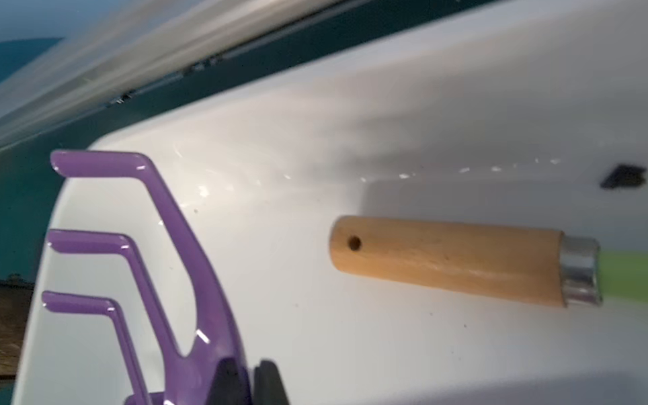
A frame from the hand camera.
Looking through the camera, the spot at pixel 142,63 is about 24 cm away.
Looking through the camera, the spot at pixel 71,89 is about 27 cm away.
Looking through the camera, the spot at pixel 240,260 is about 23 cm away.
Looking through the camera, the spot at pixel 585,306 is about 16 cm away.
